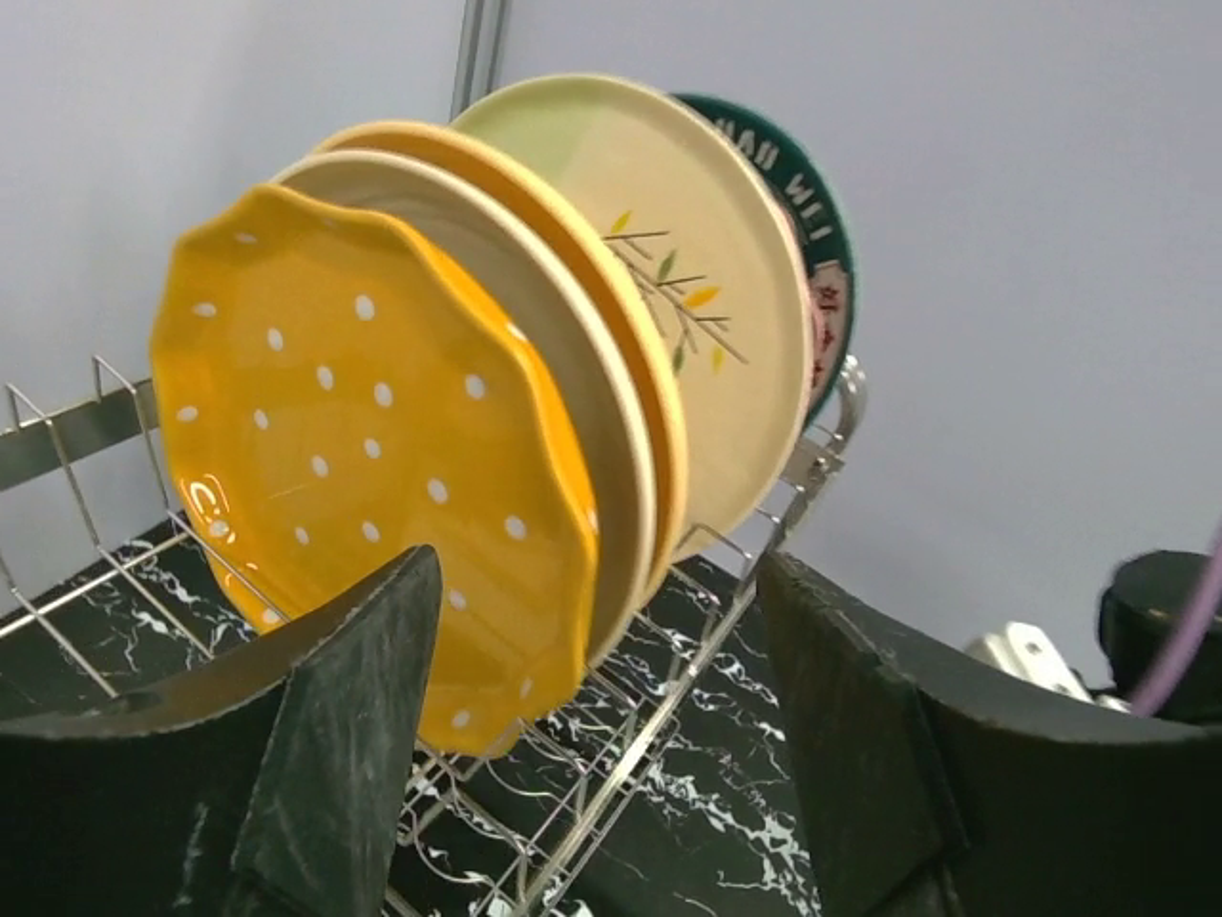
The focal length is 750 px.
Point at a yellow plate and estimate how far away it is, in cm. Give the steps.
Position in the image: (354, 405)
Edge pixels: (197, 229), (554, 706)
Apparent size = √((554 - 197)² + (706 - 229)²) = 596 px
Actual size ≈ 18.6 cm
Depth = focal length × actual size / apparent size = 750 × 18.6 / 596 = 23.4 cm
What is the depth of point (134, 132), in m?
0.468
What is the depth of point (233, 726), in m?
0.064
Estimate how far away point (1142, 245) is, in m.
0.526
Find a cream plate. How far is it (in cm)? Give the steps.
Position in the image: (680, 209)
Edge pixels: (568, 77), (777, 475)
Apparent size = √((777 - 568)² + (475 - 77)²) = 450 px
Actual size ≈ 17.3 cm
Depth = focal length × actual size / apparent size = 750 × 17.3 / 450 = 28.8 cm
